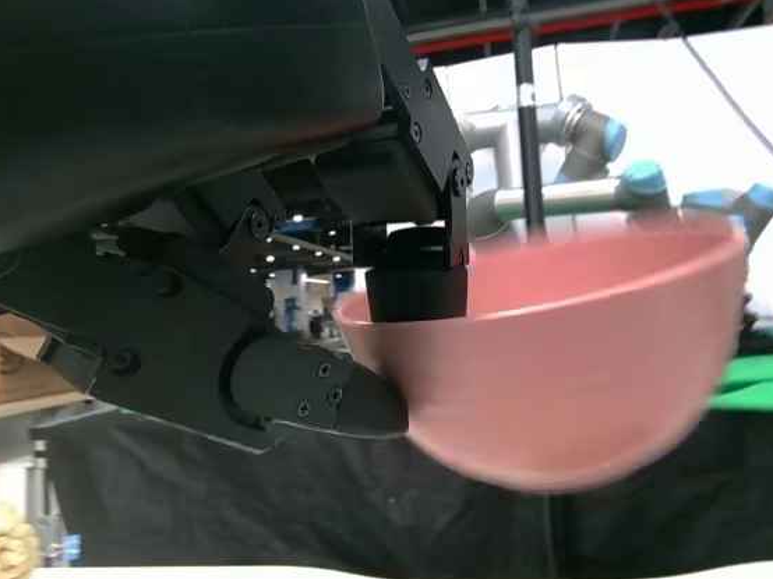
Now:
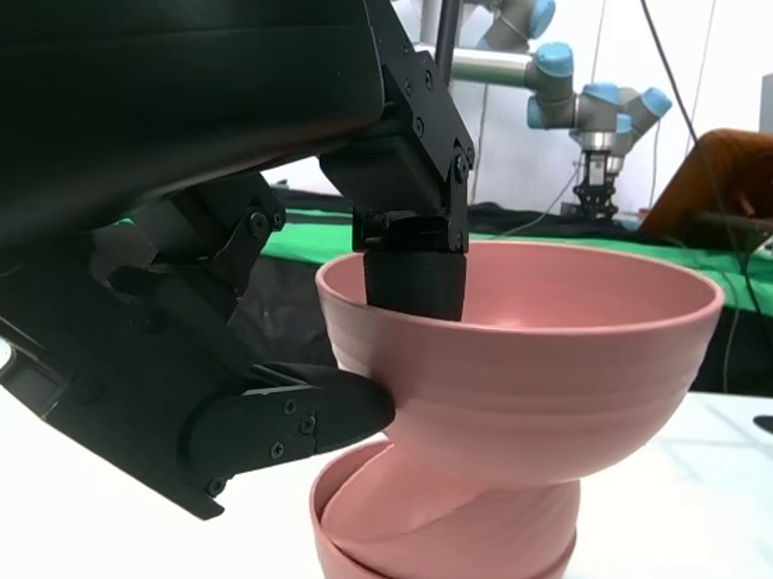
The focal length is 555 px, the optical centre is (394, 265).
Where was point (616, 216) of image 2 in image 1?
[757, 325]
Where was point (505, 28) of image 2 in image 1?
[581, 158]
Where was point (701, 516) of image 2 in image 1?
out of view
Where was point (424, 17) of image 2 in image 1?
[498, 165]
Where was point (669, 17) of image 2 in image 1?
[747, 112]
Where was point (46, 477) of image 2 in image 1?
out of view
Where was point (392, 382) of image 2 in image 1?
moved
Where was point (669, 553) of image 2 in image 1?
out of view
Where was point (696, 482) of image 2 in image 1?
out of view
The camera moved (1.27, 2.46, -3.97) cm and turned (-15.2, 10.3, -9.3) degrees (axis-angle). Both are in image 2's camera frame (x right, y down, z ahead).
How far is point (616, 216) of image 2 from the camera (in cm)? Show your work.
Same point in image 1: (757, 325)
Lens distortion: small
With the camera's turn undone = (757, 325) rotated by (15.2, -10.3, 9.3) degrees = (625, 223)
Shift in x = 625 − 616 = 9 px, too small to triangulate
Estimated depth ≈ 140.1 cm
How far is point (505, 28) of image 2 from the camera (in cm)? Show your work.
Same point in image 1: (581, 158)
Lens distortion: small
With the camera's turn undone = (581, 158) rotated by (15.2, -10.3, 9.3) degrees = (513, 29)
Shift in x = 513 − 505 = 8 px, too small to triangulate
Estimated depth ≈ 160.9 cm
